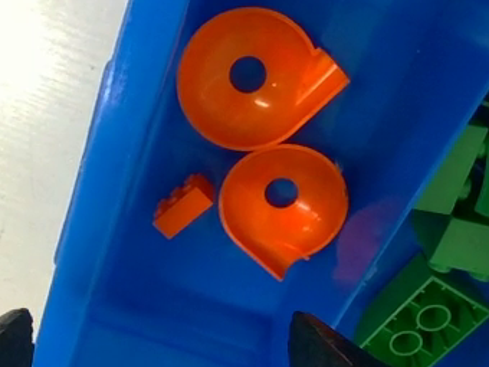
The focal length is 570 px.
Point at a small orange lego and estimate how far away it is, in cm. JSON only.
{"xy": [183, 205], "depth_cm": 22.0}
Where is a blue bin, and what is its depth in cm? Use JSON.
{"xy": [84, 271], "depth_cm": 16.3}
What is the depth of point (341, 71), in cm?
18.8
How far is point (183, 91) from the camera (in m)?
0.193
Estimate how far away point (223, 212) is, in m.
0.217
